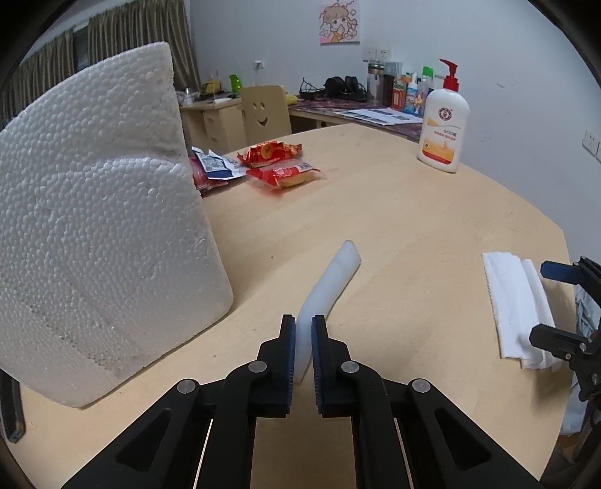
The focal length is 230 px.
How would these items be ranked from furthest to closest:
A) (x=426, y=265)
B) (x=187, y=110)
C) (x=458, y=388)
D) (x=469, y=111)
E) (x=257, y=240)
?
(x=187, y=110) > (x=469, y=111) > (x=257, y=240) > (x=426, y=265) > (x=458, y=388)

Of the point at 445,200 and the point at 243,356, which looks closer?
the point at 243,356

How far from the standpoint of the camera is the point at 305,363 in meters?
0.124

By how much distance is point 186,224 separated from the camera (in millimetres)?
94

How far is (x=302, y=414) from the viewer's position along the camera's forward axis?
10.7 cm

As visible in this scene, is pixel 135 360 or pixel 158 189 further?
pixel 135 360

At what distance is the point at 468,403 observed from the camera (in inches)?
3.80

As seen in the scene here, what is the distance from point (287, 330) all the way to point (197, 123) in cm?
231.5

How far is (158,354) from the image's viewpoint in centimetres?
12.1

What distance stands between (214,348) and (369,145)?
429mm

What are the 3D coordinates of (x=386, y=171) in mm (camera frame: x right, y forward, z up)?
(125, 307, 133)

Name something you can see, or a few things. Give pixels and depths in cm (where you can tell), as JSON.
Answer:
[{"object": "tissues", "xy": [515, 301]}, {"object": "white foam strip", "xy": [331, 278], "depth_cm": 16.1}, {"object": "big white foam box", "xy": [94, 245]}, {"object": "wooden table", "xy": [406, 211], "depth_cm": 23.4}]

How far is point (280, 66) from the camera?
125.8 cm

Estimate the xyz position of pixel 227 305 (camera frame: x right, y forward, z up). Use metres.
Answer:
(-0.050, 0.146, -0.029)

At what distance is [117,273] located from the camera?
7.8 centimetres

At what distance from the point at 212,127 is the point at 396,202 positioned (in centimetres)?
162.4

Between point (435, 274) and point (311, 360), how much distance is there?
124 millimetres

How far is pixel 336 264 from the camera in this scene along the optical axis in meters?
0.170
